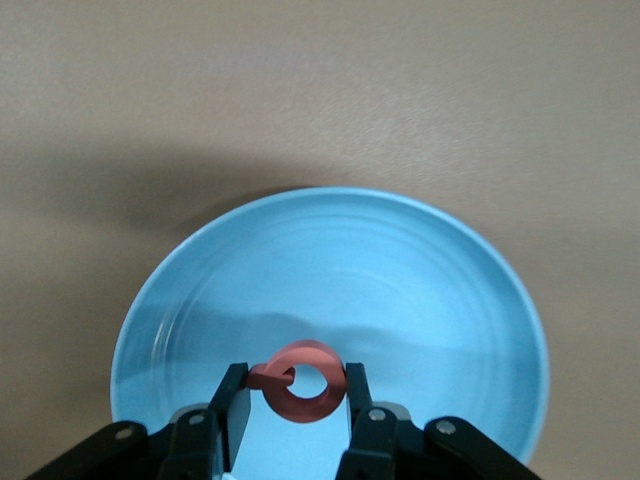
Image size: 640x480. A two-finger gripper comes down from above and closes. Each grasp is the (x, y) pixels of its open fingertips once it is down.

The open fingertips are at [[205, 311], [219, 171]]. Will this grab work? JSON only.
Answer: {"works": false, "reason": "slips"}

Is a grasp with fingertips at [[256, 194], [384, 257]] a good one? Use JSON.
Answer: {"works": false, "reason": "too_narrow"}

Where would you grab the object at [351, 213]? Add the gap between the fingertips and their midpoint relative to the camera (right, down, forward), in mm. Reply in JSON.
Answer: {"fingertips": [[342, 240], [348, 160]], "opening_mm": 35, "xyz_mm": [10, -18, 170]}

